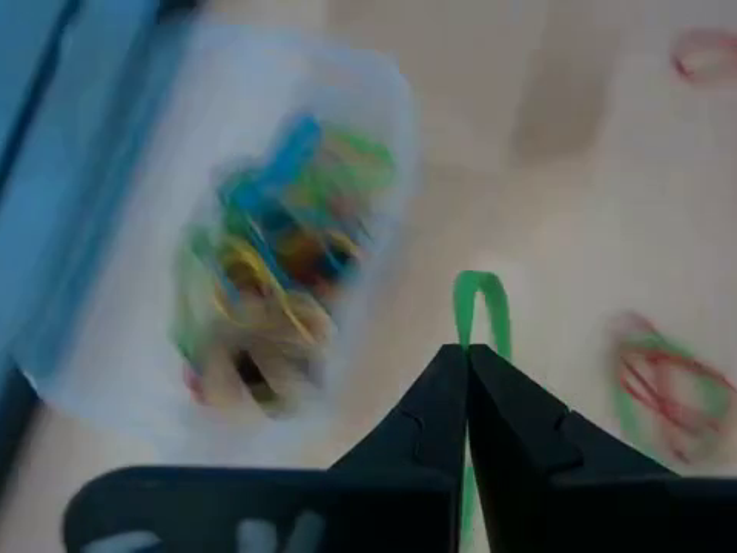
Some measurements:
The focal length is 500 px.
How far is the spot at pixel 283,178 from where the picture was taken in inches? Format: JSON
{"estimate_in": 11.2}

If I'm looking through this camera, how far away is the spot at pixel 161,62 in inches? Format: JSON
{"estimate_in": 14.2}

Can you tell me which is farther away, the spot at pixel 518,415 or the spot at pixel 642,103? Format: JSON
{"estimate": "spot at pixel 642,103"}

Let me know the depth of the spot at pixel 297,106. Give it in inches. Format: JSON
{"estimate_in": 12.8}

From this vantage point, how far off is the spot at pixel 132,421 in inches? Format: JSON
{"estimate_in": 12.1}

